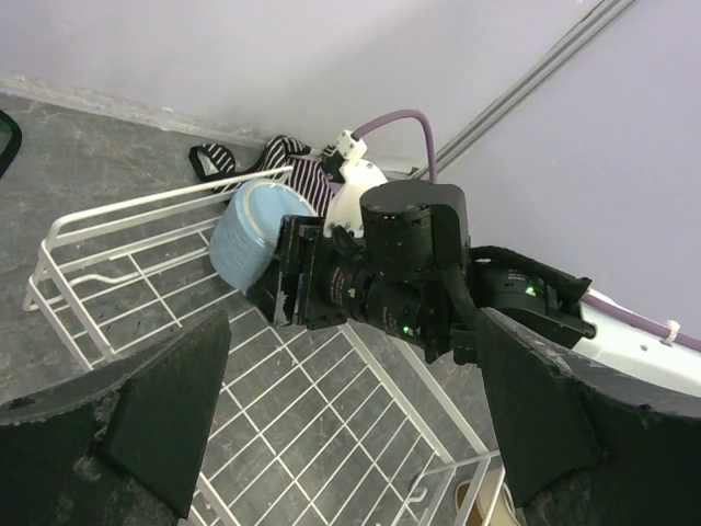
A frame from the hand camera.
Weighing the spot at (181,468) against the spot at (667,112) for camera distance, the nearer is the spot at (181,468).
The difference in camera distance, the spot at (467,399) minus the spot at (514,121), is -20 cm.
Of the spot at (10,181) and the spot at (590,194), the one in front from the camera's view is the spot at (10,181).
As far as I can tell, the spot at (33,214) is 41 cm from the camera.
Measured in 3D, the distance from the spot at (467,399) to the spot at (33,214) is 62 cm.
